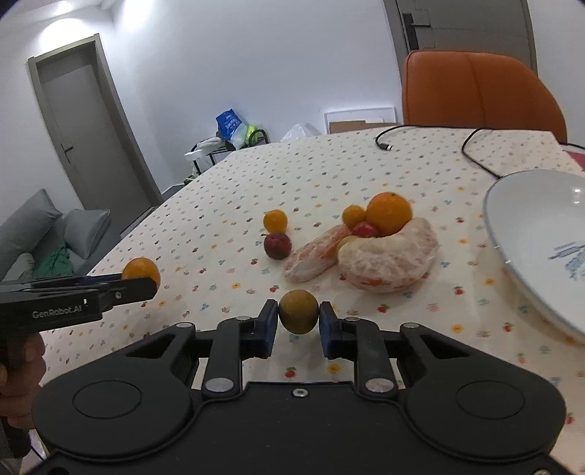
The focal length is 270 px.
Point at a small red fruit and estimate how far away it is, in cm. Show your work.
Location: (364, 230)
Edge pixels: (352, 229), (377, 229)
Apparent size = 377 − 352 = 25 px
Actual size ≈ 2.0 cm
Depth = focal length × actual size ÷ apparent size = 270 × 2.0 ÷ 25 = 21.6 cm
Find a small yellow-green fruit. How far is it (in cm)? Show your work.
Location: (297, 307)
Edge pixels: (298, 289), (298, 334)
Apparent size = 334 − 289 = 45 px
Actual size ≈ 2.3 cm
Depth = focal length × actual size ÷ apparent size = 270 × 2.3 ÷ 45 = 13.8 cm
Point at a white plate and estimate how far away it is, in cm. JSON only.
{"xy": [533, 210], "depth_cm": 18.1}
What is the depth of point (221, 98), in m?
1.83
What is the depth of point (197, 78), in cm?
176.5
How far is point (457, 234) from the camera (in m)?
0.21
